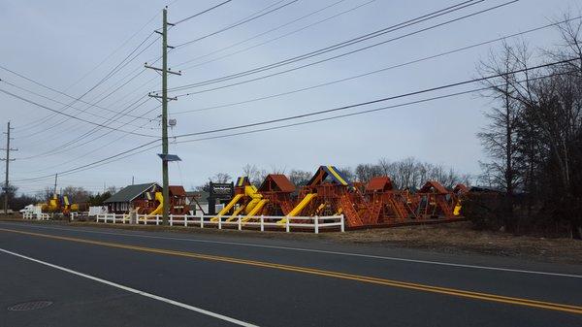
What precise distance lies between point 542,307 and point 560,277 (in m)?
3.39

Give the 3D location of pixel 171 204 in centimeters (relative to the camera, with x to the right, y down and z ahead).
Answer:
(-1209, 411, 4975)

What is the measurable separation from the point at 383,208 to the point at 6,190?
64968 millimetres

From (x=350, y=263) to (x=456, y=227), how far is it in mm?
19267

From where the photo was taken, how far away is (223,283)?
9.89m

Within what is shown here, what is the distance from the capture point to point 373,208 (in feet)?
106

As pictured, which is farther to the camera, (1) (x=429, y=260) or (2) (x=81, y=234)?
(2) (x=81, y=234)

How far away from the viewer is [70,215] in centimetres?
6094

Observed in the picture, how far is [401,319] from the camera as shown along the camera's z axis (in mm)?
6715

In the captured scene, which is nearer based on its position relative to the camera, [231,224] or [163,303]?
[163,303]

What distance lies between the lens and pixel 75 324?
6.96 m

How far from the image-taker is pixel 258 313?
7234 millimetres

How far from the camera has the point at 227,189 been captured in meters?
41.4

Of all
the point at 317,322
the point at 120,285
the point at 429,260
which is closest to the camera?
the point at 317,322

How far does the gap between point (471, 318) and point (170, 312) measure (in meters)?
4.37

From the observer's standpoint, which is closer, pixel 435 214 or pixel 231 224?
pixel 231 224

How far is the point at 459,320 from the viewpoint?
6.62m

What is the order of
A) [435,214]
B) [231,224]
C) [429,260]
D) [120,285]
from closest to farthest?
[120,285] → [429,260] → [231,224] → [435,214]

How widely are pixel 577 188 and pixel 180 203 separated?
3809 centimetres

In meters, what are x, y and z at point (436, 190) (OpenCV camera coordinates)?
(12.74, 2.39, 43.28)

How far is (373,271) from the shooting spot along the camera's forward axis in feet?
37.2

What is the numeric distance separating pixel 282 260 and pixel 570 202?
1529 centimetres

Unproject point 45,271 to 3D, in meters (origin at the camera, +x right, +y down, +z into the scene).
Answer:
(-6.27, 2.74, 12.56)
